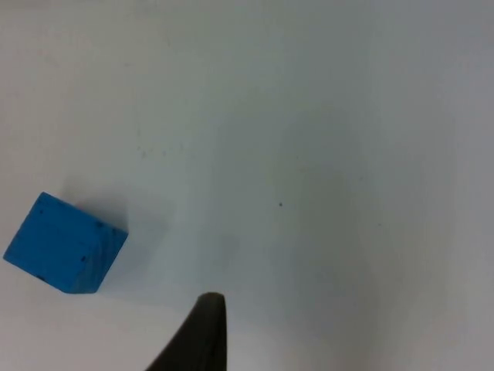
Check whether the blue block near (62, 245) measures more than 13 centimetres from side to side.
no
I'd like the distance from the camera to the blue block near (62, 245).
I'd estimate 30.0 centimetres.
